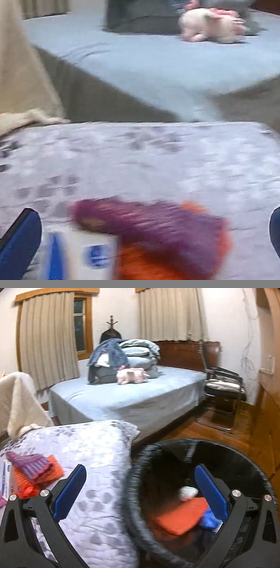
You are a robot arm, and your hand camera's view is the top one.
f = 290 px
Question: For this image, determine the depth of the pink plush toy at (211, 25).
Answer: 1171 millimeters

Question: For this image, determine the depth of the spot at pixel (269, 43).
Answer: 1236 millimeters

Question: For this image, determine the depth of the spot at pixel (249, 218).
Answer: 310 millimeters

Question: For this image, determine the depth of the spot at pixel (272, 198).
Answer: 332 millimeters

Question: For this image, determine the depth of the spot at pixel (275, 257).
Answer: 260 millimeters

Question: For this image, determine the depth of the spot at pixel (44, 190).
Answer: 358 millimeters

